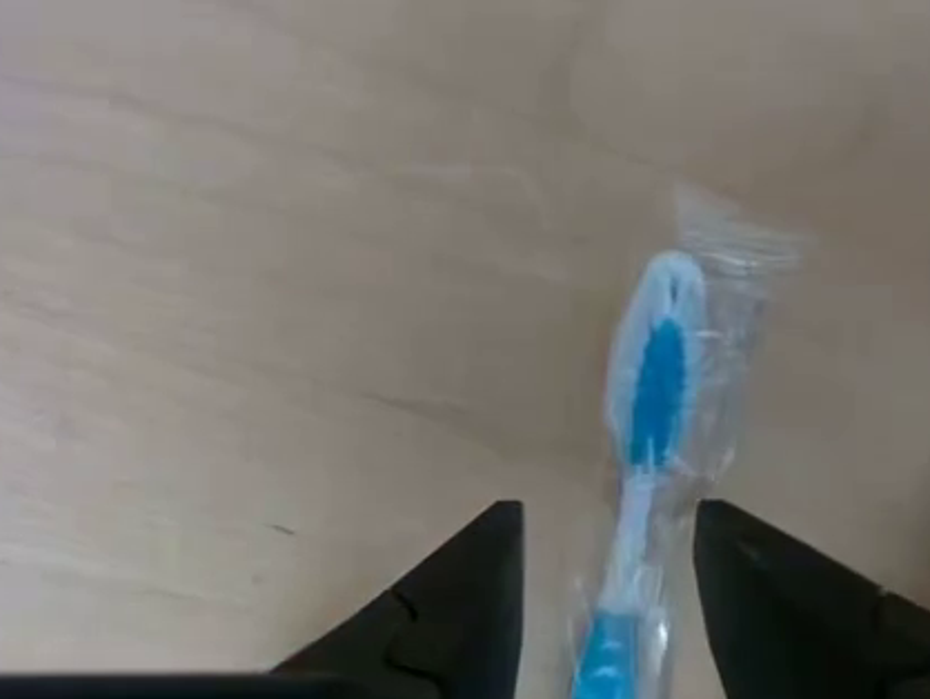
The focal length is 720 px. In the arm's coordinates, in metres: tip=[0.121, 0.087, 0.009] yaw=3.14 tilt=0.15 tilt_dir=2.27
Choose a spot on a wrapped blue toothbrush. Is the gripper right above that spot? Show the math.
Wrapped blue toothbrush: at (653, 401)
Spot straight below the gripper: (588, 458)
Gap right in the image ≈ 0.011 m
Gap up in the image ≈ 0.011 m
Image right, in the arm's axes = (cos(yaw), sin(yaw)) = (cos(3.14), sin(3.14)) = (-1.000, 0.002)
Image up, in the arm's axes = (-sin(yaw), cos(yaw)) = (-0.002, -1.000)
Move = gap right * image right + gap up * image up = 0.011 * (-1.000, 0.002) + 0.011 * (-0.002, -1.000) = (-0.011, -0.011) m
Goal = tip + move = (0.121, 0.087) + (-0.011, -0.011) = (0.110, 0.076) m
Length of the move = sqrt((-0.011)^2 + (-0.011)^2) = 0.016 m
Lined up (within 0.02 m)? 0.016 < 0.02, so yes
